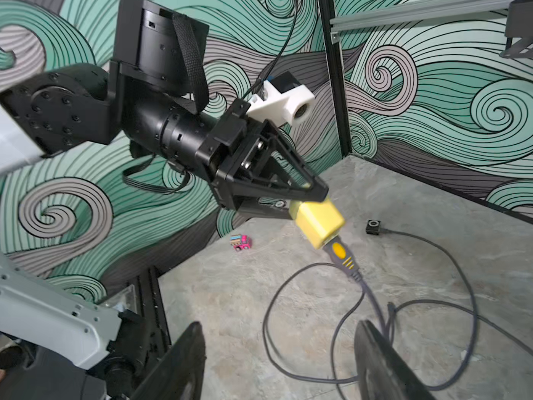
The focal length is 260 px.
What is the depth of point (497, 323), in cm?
40.8
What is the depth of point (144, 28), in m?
0.207
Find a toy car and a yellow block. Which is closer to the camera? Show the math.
Toy car: at (239, 240), depth ~ 68.8 cm
Yellow block: at (318, 217), depth ~ 21.1 cm
Comparison: 21.1 < 68.8
Answer: yellow block
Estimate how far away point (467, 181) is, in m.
0.621
